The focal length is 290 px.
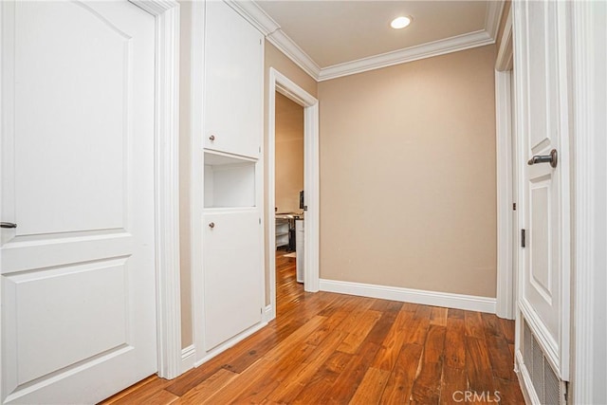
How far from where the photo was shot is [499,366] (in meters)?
1.73

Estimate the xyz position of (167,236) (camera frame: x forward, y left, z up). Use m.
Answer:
(1.64, 0.77, -0.19)

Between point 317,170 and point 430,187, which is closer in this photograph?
point 430,187

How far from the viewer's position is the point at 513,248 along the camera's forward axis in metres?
2.47

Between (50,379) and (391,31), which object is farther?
(391,31)

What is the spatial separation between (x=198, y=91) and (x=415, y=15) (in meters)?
1.85

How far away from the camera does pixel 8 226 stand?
1137mm

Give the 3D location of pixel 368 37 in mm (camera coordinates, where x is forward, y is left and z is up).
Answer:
(2660, -596, 1513)

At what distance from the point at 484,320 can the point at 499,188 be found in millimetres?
1135

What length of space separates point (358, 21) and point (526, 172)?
5.91 feet

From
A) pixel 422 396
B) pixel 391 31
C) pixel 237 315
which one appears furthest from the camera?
pixel 391 31

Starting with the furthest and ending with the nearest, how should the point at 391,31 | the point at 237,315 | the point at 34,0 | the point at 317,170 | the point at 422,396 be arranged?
1. the point at 317,170
2. the point at 391,31
3. the point at 237,315
4. the point at 422,396
5. the point at 34,0

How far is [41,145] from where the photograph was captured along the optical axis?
1241mm

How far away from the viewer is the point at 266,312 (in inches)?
95.4

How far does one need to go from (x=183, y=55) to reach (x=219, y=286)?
1472 mm

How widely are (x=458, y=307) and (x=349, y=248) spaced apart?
1.17 metres

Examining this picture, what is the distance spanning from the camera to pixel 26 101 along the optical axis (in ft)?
3.92

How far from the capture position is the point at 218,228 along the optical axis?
6.45 feet

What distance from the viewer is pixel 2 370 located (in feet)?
3.66

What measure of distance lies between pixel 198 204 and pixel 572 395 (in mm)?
1852

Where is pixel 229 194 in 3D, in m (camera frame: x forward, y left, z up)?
(2.45, 0.63, 0.06)

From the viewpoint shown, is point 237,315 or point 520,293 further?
point 237,315

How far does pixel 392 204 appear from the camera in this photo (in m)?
3.01
